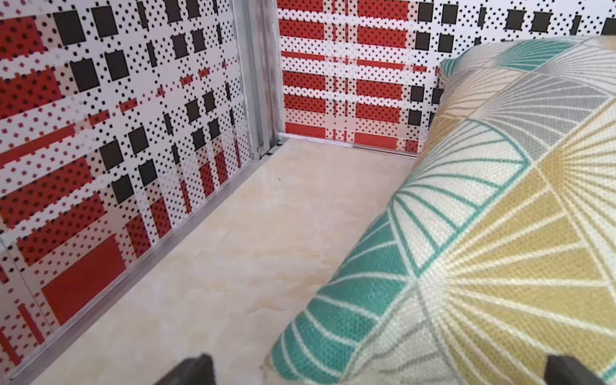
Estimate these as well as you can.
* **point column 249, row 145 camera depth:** 569 mm
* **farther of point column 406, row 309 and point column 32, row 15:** point column 32, row 15
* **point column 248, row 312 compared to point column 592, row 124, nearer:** point column 592, row 124
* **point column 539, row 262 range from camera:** 125 mm
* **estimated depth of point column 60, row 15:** 299 mm
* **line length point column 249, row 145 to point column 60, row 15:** 292 mm
